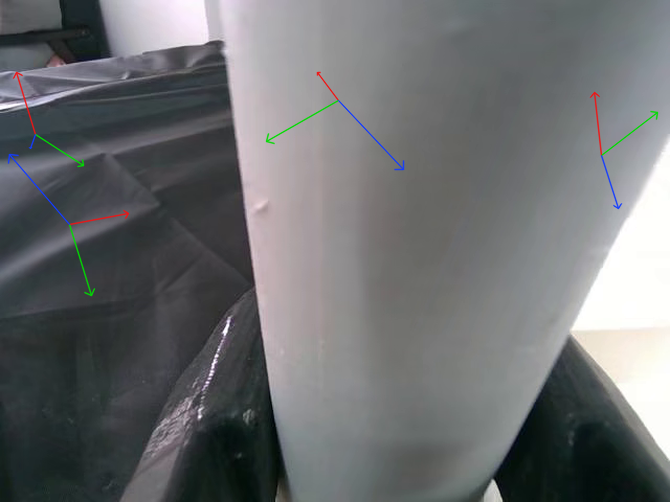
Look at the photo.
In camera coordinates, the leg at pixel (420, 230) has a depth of 0.048m.
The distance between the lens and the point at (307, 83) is 0.044m.
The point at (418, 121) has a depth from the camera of 0.043m.
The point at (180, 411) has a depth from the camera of 0.058m.
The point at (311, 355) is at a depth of 0.054m.
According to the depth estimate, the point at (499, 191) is 0.045m from the camera.
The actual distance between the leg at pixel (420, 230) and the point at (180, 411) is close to 0.041m.
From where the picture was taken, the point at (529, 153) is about 0.043m away.
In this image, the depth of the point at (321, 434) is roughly 0.058m.
